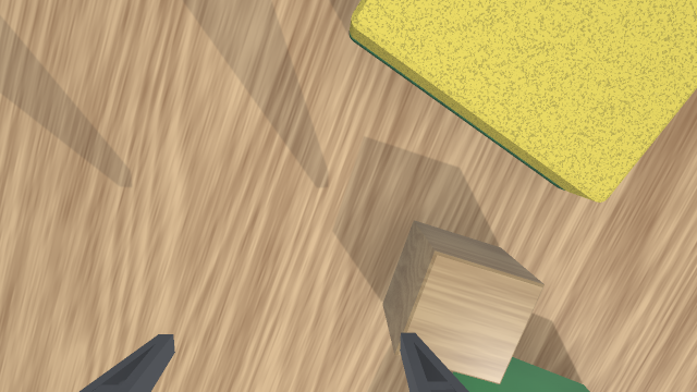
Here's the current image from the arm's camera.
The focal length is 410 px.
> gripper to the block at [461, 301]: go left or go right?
right
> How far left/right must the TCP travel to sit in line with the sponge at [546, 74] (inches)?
right: 3.5
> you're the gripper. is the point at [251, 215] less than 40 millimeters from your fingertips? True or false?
false
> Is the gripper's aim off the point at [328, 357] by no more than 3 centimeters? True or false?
false
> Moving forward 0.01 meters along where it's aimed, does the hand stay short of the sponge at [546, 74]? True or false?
true
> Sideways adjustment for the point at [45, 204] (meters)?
left: 0.108
